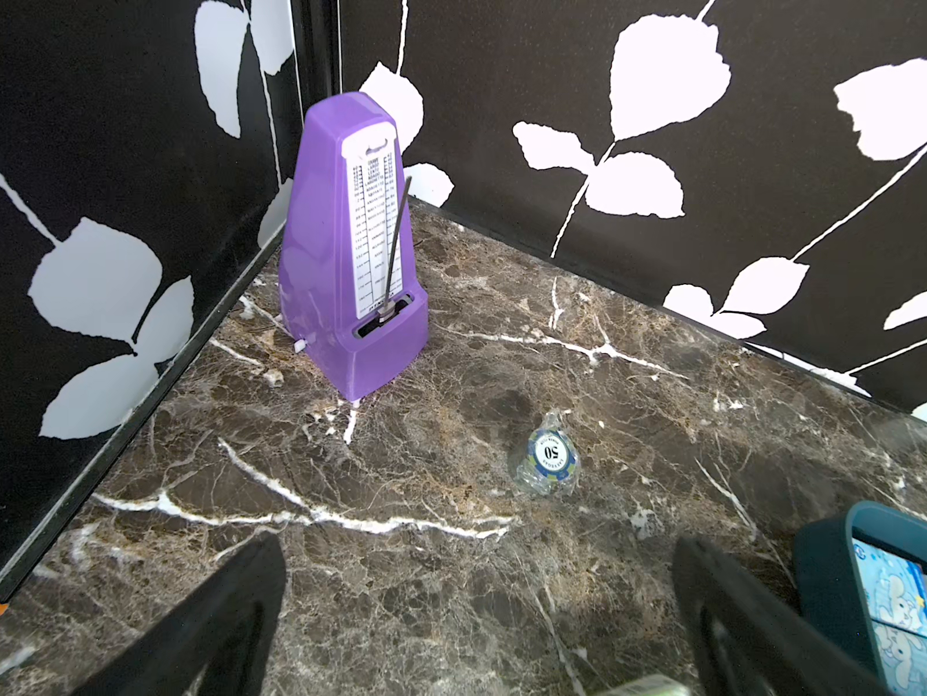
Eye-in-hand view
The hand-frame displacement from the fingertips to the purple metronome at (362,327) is 3.7 inches left, 1.5 inches down and 8.0 inches forward.
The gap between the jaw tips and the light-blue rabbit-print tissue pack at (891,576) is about 16.6 inches.
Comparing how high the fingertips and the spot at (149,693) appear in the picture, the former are higher.
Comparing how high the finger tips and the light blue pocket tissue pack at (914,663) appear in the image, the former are higher.
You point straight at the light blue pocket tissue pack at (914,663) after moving 12.5 inches right and 9.6 inches down.
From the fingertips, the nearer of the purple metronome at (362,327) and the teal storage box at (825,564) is the purple metronome.
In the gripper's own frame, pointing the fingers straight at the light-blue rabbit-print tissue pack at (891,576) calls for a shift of 13.1 inches right and 8.6 inches down.
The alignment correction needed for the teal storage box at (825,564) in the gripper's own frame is 11.2 inches right and 8.6 inches down.
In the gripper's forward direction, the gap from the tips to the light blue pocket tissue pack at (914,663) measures 3.7 inches.
